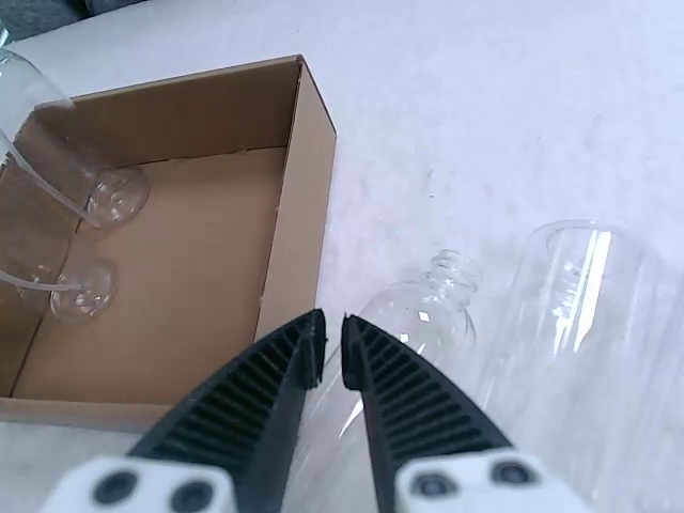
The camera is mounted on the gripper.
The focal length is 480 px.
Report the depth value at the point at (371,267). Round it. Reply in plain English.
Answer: Estimated at 22 cm.
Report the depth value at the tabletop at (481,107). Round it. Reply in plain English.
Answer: Estimated at 25 cm.
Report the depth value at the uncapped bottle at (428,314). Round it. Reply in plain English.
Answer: Estimated at 20 cm.
